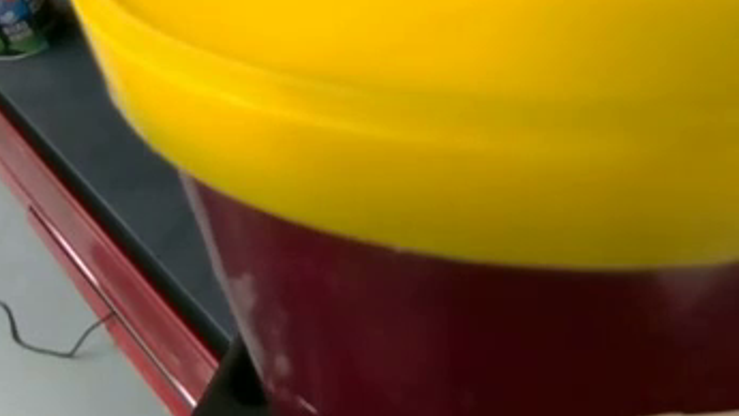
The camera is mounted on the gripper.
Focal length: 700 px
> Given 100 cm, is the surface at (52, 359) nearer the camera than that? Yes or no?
no
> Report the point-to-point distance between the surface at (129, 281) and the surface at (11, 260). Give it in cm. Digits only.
140.3
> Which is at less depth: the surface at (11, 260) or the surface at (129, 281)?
surface at (129, 281)
